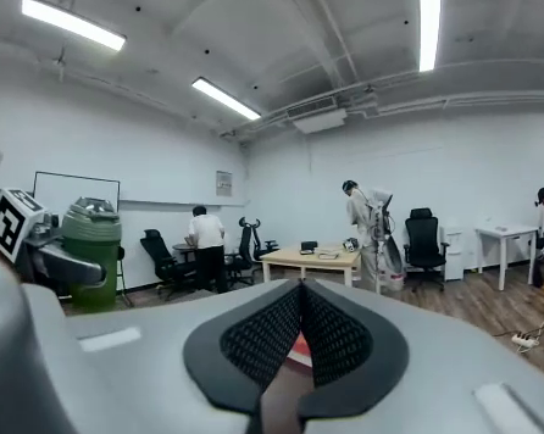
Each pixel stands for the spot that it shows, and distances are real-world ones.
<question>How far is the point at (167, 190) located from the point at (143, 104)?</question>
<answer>Approx. 5.3ft</answer>
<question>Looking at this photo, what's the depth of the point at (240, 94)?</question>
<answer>Approx. 9.8ft</answer>
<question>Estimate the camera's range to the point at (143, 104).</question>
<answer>Approx. 8.6ft</answer>
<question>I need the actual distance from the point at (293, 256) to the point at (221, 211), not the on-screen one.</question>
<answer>Approx. 8.8ft</answer>
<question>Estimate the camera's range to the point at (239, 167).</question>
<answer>Approx. 15.1ft</answer>
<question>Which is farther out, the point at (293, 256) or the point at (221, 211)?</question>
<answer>The point at (221, 211)</answer>
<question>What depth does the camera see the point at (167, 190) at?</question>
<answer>Approx. 10.5ft</answer>
